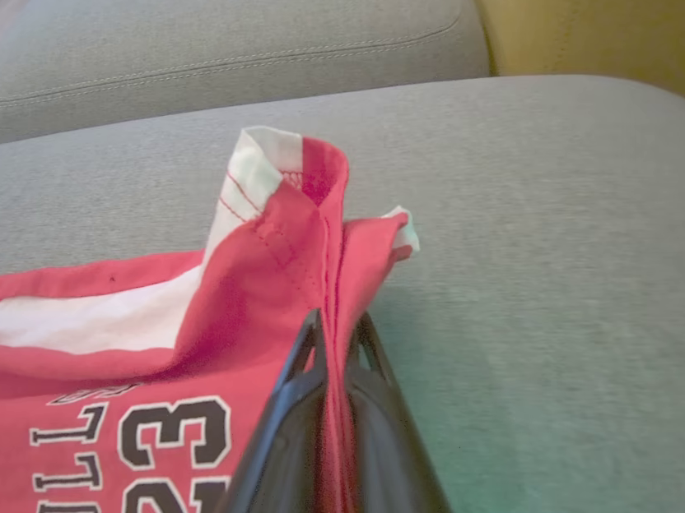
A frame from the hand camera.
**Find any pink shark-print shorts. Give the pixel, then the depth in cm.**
no pink shark-print shorts in this image

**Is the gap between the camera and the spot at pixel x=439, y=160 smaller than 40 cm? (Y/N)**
Y

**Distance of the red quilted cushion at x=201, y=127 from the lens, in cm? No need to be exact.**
not in the image

